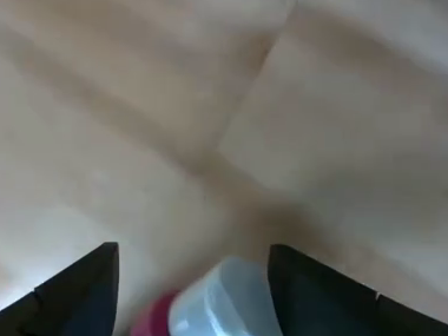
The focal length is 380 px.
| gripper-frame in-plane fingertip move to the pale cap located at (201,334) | 2 millimeters to the left, then 13 millimeters down |
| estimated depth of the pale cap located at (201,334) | 100 millimeters |
